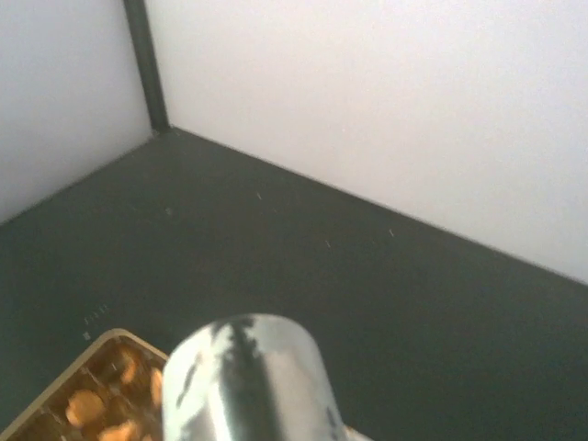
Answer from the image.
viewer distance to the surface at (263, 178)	673 mm
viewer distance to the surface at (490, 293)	503 mm
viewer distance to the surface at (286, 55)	586 mm
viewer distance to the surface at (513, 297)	500 mm
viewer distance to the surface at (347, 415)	382 mm
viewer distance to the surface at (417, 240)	571 mm
